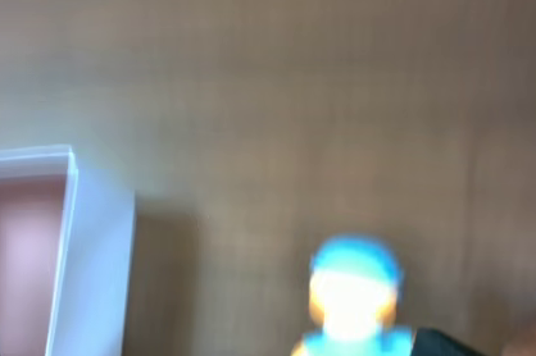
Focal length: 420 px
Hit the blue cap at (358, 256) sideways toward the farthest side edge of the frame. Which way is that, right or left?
left
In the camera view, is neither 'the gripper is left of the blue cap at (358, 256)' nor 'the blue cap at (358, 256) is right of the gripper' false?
yes
